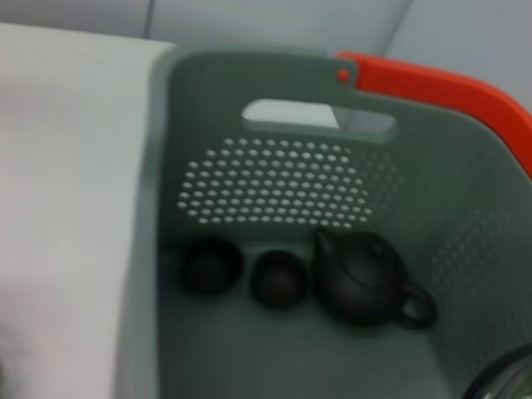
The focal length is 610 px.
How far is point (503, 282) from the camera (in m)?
0.410
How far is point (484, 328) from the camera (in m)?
0.426
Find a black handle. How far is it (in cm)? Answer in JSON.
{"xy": [417, 294], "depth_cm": 46.3}
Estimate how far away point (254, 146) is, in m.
0.414
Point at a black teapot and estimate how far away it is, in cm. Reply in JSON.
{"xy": [363, 286], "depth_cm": 44.1}
